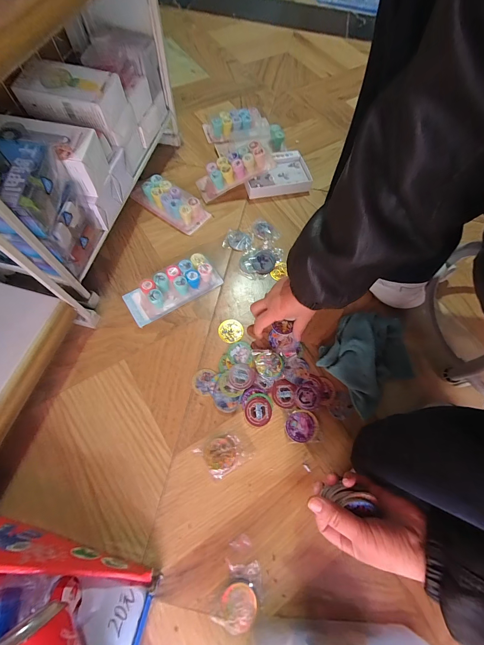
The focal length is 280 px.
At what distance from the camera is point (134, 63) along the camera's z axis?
50.9cm

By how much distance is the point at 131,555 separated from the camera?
36.7 centimetres

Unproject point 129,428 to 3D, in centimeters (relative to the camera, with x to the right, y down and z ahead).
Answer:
(-17.7, 16.7, 43.4)

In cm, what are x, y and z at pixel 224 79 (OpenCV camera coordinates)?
(-5.1, -72.4, 82.3)

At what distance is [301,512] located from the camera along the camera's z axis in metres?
0.404

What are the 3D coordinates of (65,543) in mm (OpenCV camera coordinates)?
(-227, 283, 354)

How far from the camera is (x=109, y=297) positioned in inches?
20.36

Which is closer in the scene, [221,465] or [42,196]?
[42,196]

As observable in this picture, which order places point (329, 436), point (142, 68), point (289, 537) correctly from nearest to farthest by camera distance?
point (289, 537) < point (329, 436) < point (142, 68)

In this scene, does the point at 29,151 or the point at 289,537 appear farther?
the point at 289,537

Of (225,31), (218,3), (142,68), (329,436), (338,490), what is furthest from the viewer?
(218,3)

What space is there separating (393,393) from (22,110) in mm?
773

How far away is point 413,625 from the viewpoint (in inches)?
14.08

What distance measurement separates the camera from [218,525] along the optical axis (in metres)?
0.391

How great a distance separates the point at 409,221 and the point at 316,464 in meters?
0.361

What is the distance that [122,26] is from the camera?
1.695 feet

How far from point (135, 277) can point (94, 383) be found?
0.679 ft

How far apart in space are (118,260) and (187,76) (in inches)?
26.27

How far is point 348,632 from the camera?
331 mm

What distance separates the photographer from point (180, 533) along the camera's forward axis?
385 mm

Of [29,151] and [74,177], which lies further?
[74,177]

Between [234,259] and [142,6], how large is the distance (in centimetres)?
44.2

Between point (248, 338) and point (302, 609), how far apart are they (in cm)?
38.1
